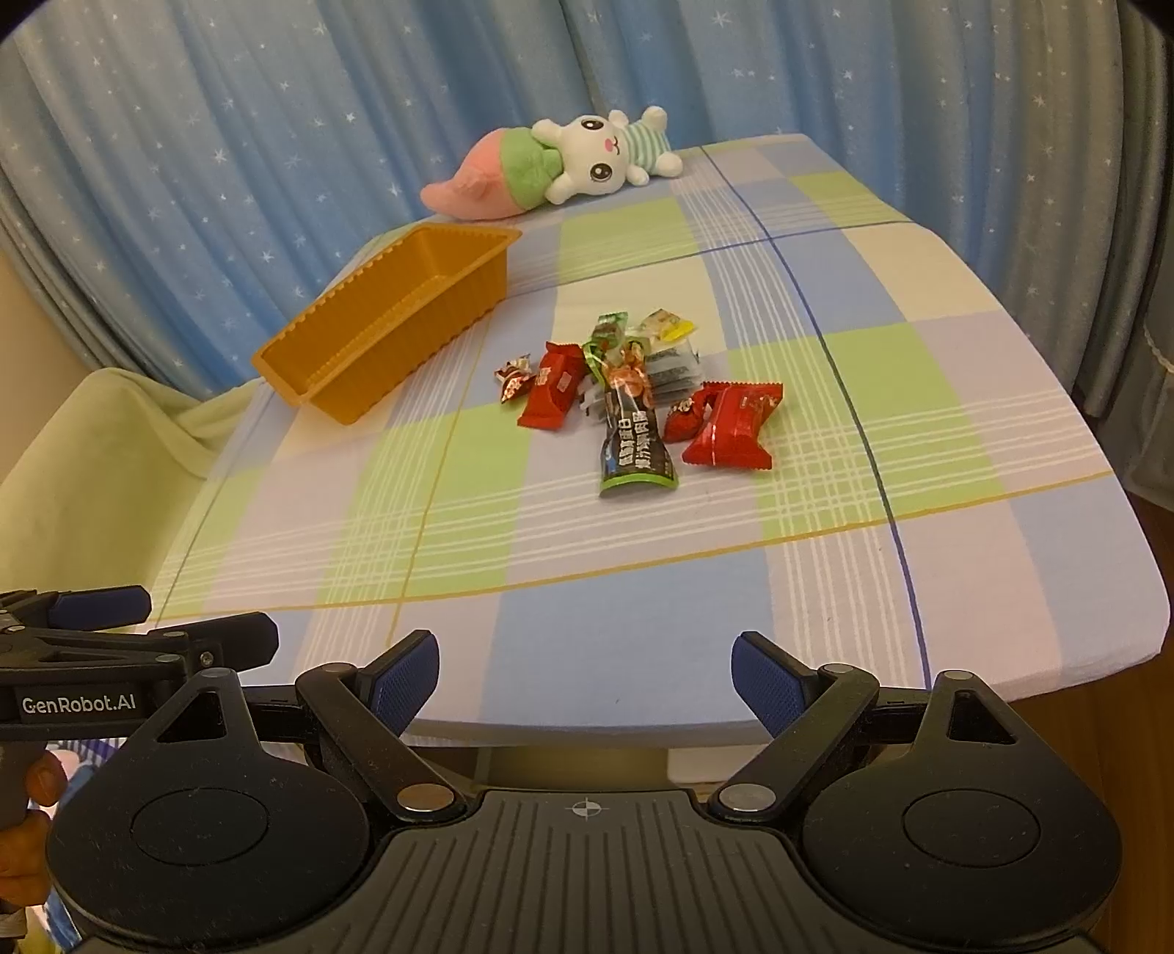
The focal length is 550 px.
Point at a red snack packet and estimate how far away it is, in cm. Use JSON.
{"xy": [564, 365], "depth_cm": 37.6}
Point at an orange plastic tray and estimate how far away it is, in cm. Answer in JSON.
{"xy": [385, 346], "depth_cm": 45.0}
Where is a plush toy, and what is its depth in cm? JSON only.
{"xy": [507, 173], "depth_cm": 61.7}
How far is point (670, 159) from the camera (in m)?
0.63
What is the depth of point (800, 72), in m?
0.65
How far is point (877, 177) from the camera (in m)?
0.81
